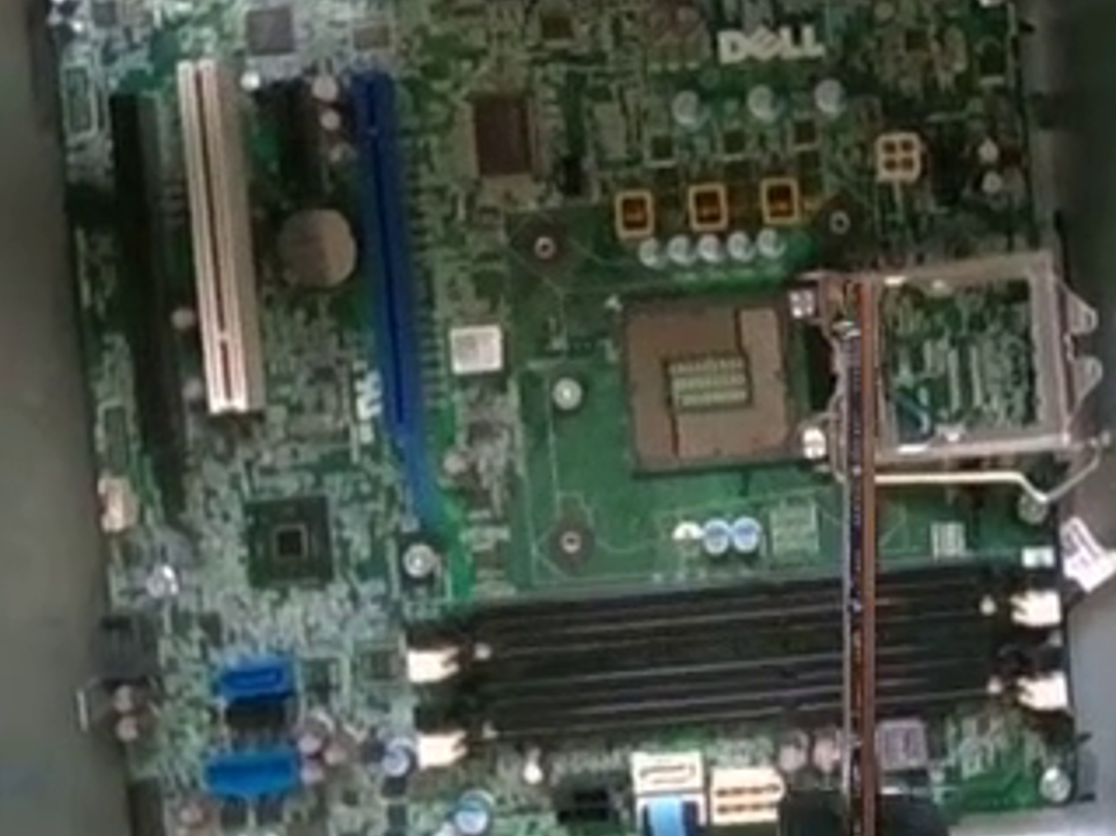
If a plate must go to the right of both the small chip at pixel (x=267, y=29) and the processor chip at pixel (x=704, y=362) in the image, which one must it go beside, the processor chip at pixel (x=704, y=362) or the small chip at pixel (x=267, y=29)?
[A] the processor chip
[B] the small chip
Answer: A
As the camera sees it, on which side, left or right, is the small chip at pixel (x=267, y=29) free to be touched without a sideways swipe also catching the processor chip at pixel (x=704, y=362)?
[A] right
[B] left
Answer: B
